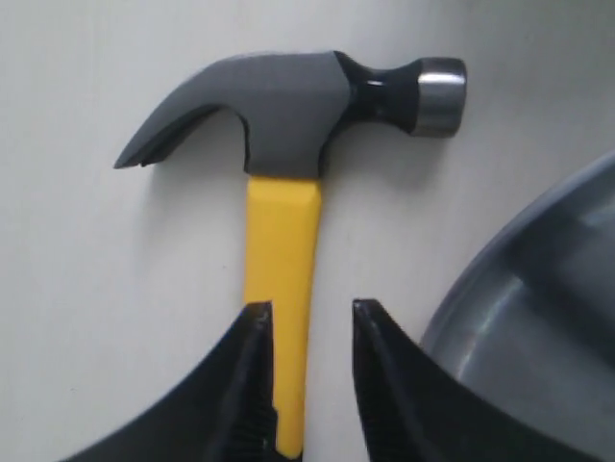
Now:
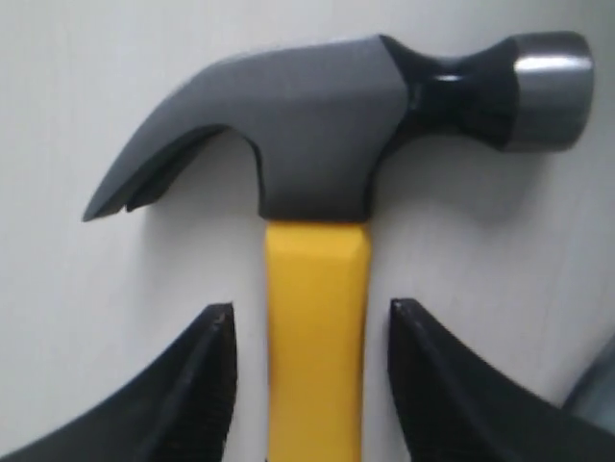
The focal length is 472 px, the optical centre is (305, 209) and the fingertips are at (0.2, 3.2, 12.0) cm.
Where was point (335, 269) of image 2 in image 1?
[296, 213]
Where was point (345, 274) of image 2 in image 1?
[302, 217]
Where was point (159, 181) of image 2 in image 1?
[167, 145]
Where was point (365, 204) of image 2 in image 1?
[319, 167]
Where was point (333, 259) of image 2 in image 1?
[295, 205]
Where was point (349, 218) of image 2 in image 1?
[308, 177]
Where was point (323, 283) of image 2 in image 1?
[285, 220]
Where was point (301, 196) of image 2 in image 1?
[275, 159]
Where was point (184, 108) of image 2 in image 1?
[197, 89]
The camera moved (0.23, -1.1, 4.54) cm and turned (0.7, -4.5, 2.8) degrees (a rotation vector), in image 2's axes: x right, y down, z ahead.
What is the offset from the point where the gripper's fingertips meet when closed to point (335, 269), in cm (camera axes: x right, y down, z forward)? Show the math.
Match in image 1: (296, 213)
Lens distortion: small
With the camera's turn undone = (296, 213) rotated by (-0.7, 4.5, -2.8) degrees = (333, 218)
Disparity in y = 218 − 269 = -51 px
Pixels from centre = 218 − 209 = 9 px
Depth = (focal length × move down − pixels from centre × move ahead) ÷ disparity = (472 × (-1.1) − 9 × 4.54) ÷ (-51) = (-519.2 − 40.86) ÷ (-51) = -560.06 ÷ (-51) = 11.0 cm
Right of the camera = (x − centre x) × depth ÷ focal length = (335 − 305) × 11.0 ÷ 472 = 0.7 cm
Down from the camera = (y − centre y) × depth ÷ focal length = (269 − 209) × 11.0 ÷ 472 = 1.4 cm
Offset = (right, down, depth) − fingertips = (0.7, 1.4, 11.0) − (0.2, 3.2, 12.0) = (0.5, -1.8, -1.0) cm
Between the fingers? no
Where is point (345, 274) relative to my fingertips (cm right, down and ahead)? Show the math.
Match in image 1: (302, 217)
Lens distortion: small
With the camera's turn undone = (302, 217) rotated by (-0.7, 4.5, -2.8) degrees = (340, 222)
Disparity in y = 222 − 274 = -52 px
Pixels from centre = 222 − 209 = 13 px
Depth = (focal length × move down − pixels from centre × move ahead) ÷ disparity = (472 × (-1.1) − 13 × 4.54) ÷ (-52) = (-519.2 − 59.02) ÷ (-52) = -578.22 ÷ (-52) = 11.1 cm
Right of the camera = (x − centre x) × depth ÷ focal length = (345 − 305) × 11.1 ÷ 472 = 0.9 cm
Down from the camera = (y − centre y) × depth ÷ focal length = (274 − 209) × 11.1 ÷ 472 = 1.5 cm
Offset = (right, down, depth) − fingertips = (0.9, 1.5, 11.1) − (0.2, 3.2, 12.0) = (0.7, -1.7, -0.9) cm
Between the fingers? no
